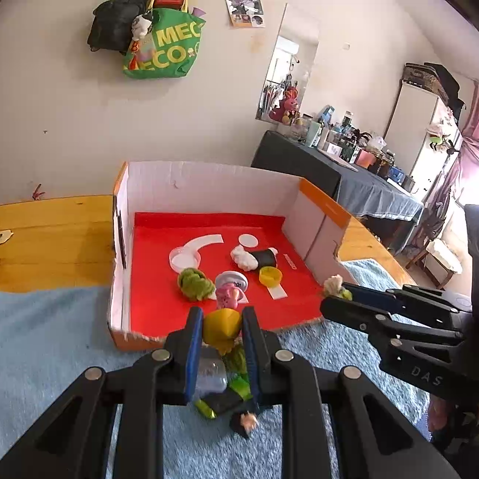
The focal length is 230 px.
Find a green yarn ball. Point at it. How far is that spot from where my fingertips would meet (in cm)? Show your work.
Where the fingertips would meet: at (221, 314), depth: about 13.1 cm
Green yarn ball: at (194, 283), depth: about 24.4 cm
Ahead = object depth - fingertip depth = 24.4 - 13.1 = 11.3 cm
Right of the fingertips: about -3.0 cm
Down from the fingertips: about -0.5 cm
Distance = sqrt(ahead^2 + right^2 + down^2) = sqrt(11.3^2 + (-3.0)^2 + (-0.5)^2) = 11.7 cm
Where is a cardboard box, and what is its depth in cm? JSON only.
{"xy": [206, 176], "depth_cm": 31.9}
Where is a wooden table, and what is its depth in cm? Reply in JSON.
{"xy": [37, 236], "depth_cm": 28.3}
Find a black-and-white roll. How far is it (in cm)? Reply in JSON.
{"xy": [255, 257], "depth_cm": 30.8}
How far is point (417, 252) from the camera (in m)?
1.935
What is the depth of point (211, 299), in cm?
25.9
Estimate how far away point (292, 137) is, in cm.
117.5
